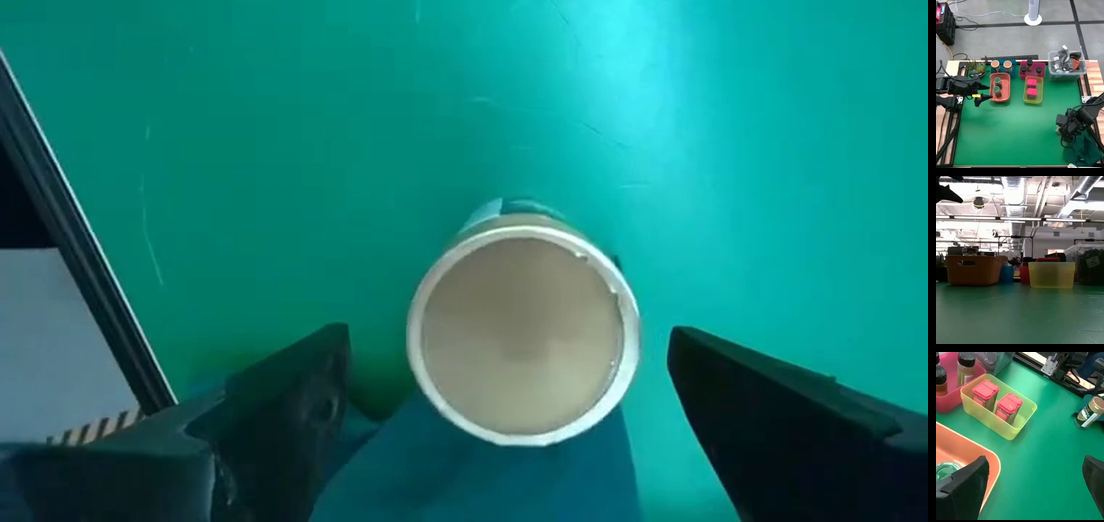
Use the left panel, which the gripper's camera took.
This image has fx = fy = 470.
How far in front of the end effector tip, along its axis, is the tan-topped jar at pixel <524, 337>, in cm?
0.7 centimetres
